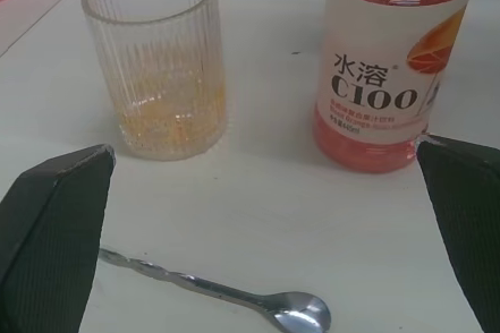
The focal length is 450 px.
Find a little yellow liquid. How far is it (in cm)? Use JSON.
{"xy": [166, 116], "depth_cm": 24.5}
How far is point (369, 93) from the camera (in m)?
0.209
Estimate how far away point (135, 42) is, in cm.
21.3
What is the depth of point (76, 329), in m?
0.076
